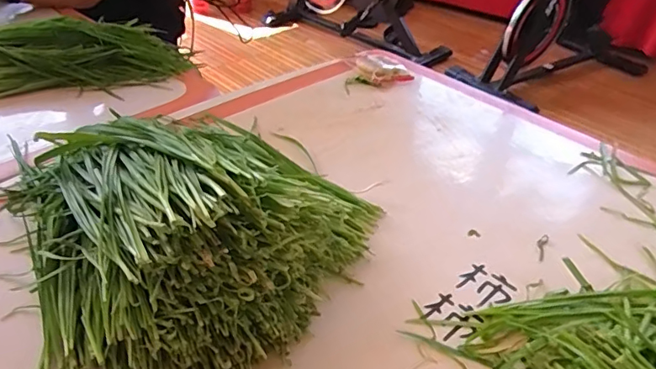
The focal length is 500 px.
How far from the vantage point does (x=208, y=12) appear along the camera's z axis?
2738mm

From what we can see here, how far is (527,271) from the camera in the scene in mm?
512

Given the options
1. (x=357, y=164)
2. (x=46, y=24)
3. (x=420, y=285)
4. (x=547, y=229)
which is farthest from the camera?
(x=46, y=24)

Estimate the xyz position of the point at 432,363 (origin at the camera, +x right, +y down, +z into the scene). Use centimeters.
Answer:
(8.5, 14.7, 41.8)

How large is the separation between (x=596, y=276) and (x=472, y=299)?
133 mm

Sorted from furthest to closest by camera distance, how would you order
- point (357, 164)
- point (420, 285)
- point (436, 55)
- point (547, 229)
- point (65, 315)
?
point (436, 55) → point (357, 164) → point (547, 229) → point (420, 285) → point (65, 315)

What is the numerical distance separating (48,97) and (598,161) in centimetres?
75.3

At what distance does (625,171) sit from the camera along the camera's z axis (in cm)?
68.0

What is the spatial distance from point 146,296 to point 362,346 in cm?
18.6

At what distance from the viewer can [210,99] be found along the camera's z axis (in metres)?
0.722

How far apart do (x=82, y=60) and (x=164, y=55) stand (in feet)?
0.426

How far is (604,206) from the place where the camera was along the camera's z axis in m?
0.616

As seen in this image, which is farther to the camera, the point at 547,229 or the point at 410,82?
the point at 410,82

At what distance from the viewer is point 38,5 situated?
986 millimetres

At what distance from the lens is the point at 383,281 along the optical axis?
48.2 cm

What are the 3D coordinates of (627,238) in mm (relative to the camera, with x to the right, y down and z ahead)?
(315, 58, 570)

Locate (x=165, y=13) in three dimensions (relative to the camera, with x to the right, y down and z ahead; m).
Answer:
(-0.401, -0.420, 1.213)

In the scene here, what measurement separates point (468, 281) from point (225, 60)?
208.6 centimetres

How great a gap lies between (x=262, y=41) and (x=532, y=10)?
1218mm

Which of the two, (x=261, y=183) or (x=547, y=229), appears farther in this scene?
(x=547, y=229)

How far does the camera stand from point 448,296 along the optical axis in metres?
0.475

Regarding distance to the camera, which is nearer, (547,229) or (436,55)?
(547,229)

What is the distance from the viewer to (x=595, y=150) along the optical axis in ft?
2.353
